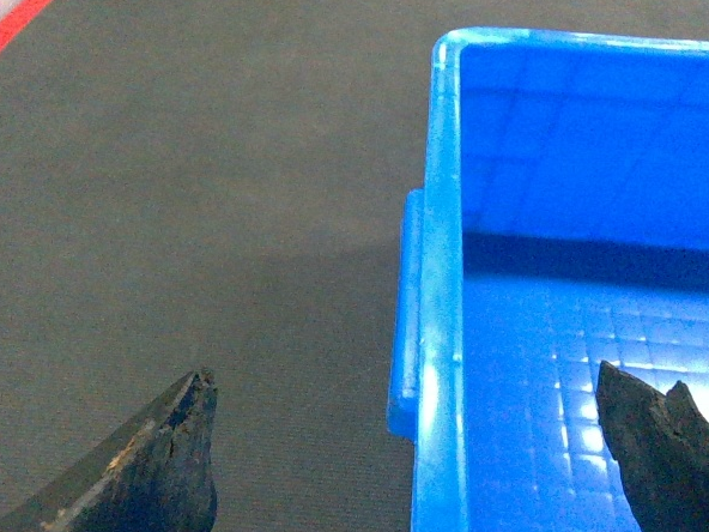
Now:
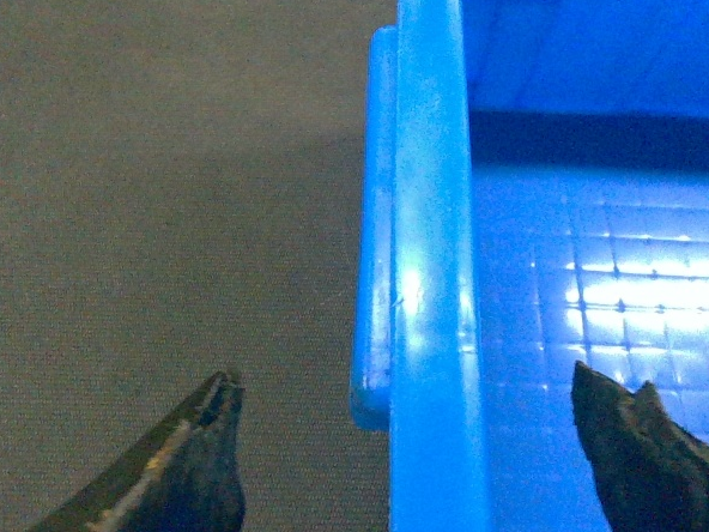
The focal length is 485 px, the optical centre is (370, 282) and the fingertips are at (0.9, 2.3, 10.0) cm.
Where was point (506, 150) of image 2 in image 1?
[506, 265]
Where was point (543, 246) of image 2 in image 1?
[532, 341]
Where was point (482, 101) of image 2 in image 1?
[485, 227]
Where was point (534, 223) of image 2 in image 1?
[525, 321]
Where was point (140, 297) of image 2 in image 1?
[211, 363]
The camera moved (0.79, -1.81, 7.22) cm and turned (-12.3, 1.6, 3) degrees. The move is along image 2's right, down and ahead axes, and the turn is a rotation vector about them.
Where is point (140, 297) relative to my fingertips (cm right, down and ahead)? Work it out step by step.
Match in image 1: (211, 363)
Lens distortion: small
Corrected for the turn = (211, 363) rotated by (12.3, -1.6, -3) degrees = (200, 267)
Disparity in x = 200 − 140 = 60 px
Pixels from centre = 200 − 370 = -170 px
Depth = (focal length × move right − pixels from centre × move ahead) / disparity = (485 × 0.79 − (-170) × 7.22) / 60 = (383.15 − (-1227.4)) / 60 = 1610.55 / 60 = 26.8 cm
Right of the camera = (x − centre x) × depth / focal length = (140 − 370) × 26.8 / 485 = -12.7 cm
Down from the camera = (y − centre y) × depth / focal length = (297 − 282) × 26.8 / 485 = 0.8 cm
Offset = (right, down, depth) − fingertips = (-12.7, 0.8, 26.8) − (0.9, 2.3, 10.0) = (-13.6, -1.5, 16.8) cm
Would closing now pinch that exact spot? no
